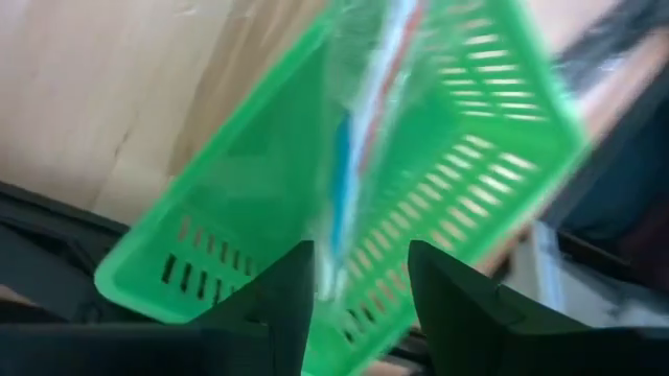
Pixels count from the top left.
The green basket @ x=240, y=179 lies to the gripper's left.
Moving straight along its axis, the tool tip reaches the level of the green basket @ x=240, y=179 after 5.1 cm.
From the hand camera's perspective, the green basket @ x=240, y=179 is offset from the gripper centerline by 0.8 cm up.
